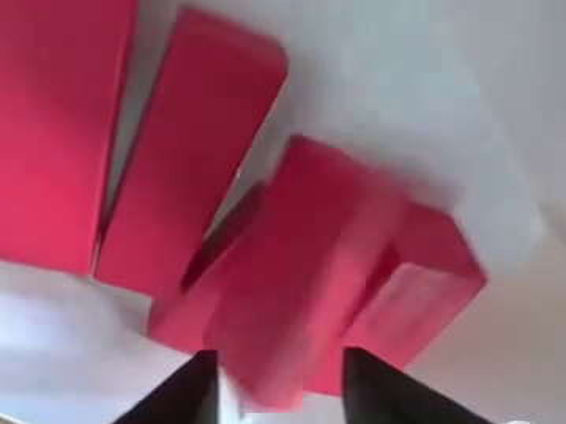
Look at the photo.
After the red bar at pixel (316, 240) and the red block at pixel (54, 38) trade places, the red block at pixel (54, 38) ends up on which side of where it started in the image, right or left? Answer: right
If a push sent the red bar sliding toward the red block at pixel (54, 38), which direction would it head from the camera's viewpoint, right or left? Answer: left
